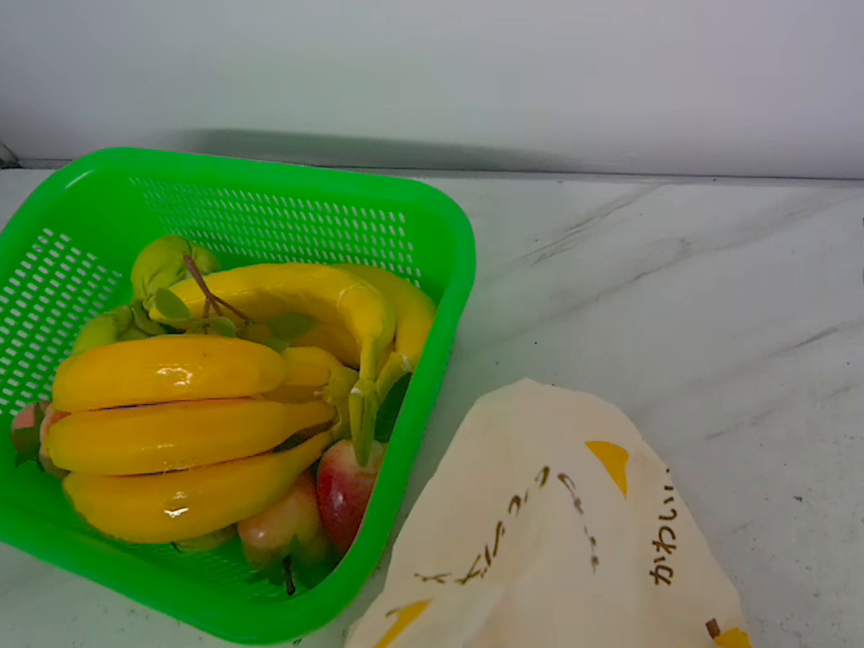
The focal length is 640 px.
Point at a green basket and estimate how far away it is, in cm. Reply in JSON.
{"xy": [273, 212], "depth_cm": 47.3}
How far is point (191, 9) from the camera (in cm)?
48.4
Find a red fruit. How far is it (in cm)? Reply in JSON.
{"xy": [343, 478], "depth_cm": 37.1}
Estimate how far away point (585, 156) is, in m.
0.511
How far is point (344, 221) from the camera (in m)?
0.450
